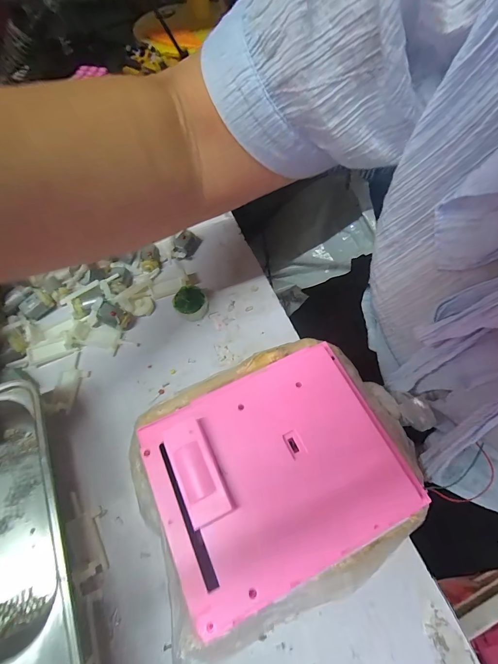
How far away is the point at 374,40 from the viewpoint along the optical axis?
153 millimetres

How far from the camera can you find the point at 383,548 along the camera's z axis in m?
0.21

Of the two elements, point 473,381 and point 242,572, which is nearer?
point 242,572

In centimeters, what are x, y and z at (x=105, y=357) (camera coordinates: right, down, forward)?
(-13.5, 2.4, 30.6)

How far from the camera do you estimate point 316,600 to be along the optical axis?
19.9 centimetres

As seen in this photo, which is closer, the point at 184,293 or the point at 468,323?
the point at 468,323

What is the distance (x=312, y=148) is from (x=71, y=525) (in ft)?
1.00

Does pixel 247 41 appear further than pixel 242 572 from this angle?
No

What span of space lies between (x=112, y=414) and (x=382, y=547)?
0.23 meters

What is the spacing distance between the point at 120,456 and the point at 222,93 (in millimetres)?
264

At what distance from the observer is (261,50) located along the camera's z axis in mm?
160

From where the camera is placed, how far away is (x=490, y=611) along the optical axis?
1.390 ft

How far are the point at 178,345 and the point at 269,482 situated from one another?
0.16 meters

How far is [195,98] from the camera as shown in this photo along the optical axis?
0.19m

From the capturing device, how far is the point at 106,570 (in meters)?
0.23

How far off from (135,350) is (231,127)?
0.685 ft

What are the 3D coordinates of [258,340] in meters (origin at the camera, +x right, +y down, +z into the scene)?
(0.009, 0.008, 0.317)

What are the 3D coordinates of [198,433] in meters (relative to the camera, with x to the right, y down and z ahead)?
(-0.032, 0.065, 0.208)

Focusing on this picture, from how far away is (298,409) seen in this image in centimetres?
22.9

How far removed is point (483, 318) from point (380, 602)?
0.675ft

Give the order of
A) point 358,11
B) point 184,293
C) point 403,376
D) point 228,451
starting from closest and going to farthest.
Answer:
1. point 358,11
2. point 228,451
3. point 403,376
4. point 184,293

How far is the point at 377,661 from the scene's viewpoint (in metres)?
0.21

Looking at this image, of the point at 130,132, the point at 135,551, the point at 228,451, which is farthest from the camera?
the point at 135,551
